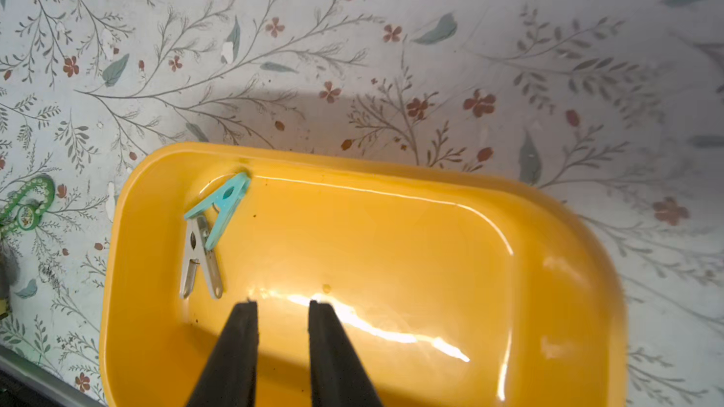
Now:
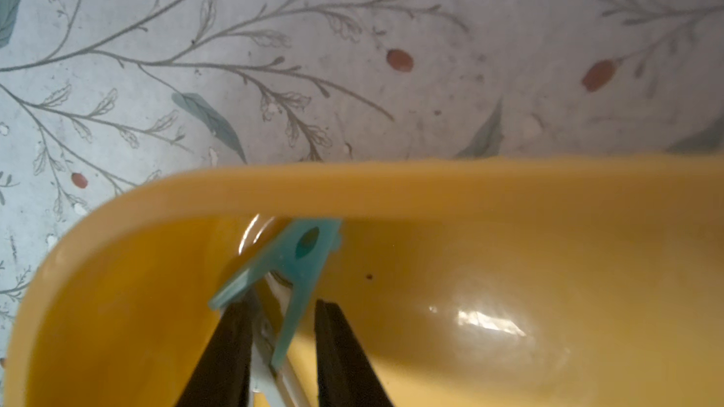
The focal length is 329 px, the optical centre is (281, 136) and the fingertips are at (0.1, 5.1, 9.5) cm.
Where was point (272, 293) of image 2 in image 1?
[211, 215]
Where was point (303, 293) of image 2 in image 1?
[222, 216]
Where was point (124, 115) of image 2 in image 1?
[162, 128]
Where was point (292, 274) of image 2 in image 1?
[220, 206]
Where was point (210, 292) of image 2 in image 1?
[184, 211]
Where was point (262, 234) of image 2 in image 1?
[211, 186]
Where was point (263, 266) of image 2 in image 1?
[209, 201]
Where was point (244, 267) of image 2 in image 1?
[200, 200]
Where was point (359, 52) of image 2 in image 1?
[265, 119]
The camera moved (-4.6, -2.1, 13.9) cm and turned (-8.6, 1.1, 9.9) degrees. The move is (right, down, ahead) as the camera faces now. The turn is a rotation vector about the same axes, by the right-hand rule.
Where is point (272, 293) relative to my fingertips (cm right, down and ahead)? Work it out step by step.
Same point in image 1: (211, 215)
Lens distortion: small
Corrected for the turn = (211, 215) rotated by (8.6, -1.1, -9.9) degrees = (216, 176)
Disparity in y = 176 − 293 = -117 px
Pixels from centre = 176 − 136 = 40 px
Depth = (focal length × move down − pixels from centre × move ahead) / disparity = (329 × (-2.1) − 40 × 13.9) / (-117) = (-690.9 − 556) / (-117) = -1246.9 / (-117) = 10.7 cm
Right of the camera ≈ -0.3 cm
Down from the camera ≈ 4.8 cm
From the fingertips = (right, down, depth) − fingertips = (-0.3, 4.8, 10.7) − (0.1, 5.1, 9.5) = (-0.4, -0.3, 1.2) cm
If I closed now, would that point be between the fingertips? maybe
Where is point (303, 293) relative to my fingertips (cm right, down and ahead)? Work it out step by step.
Same point in image 1: (222, 216)
Lens distortion: small
Corrected for the turn = (222, 216) rotated by (8.6, -1.1, -9.9) degrees = (227, 175)
Disparity in y = 175 − 293 = -118 px
Pixels from centre = 175 − 136 = 39 px
Depth = (focal length × move down − pixels from centre × move ahead) / disparity = (329 × (-2.1) − 39 × 13.9) / (-118) = (-690.9 − 542.1) / (-118) = -1233 / (-118) = 10.4 cm
Right of the camera ≈ 0.7 cm
Down from the camera ≈ 4.6 cm
From the fingertips = (right, down, depth) − fingertips = (0.7, 4.6, 10.4) − (0.1, 5.1, 9.5) = (0.6, -0.5, 0.9) cm
If I closed now, would that point be between the fingertips? maybe
